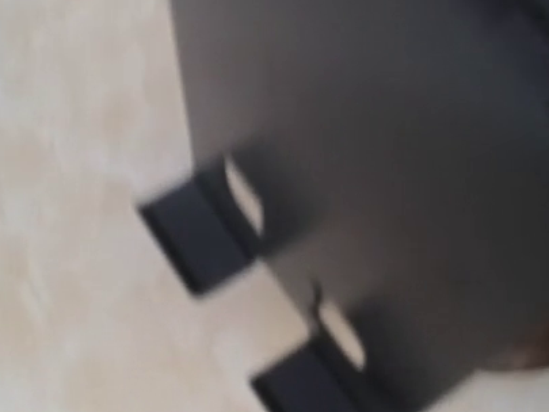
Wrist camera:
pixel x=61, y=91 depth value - 19.9 centimeters
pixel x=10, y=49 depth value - 21.1 centimeters
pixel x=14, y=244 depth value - 20.8 centimeters
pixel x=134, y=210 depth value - 18.4 centimeters
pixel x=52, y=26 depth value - 20.1 centimeters
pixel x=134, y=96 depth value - 18.5 centimeters
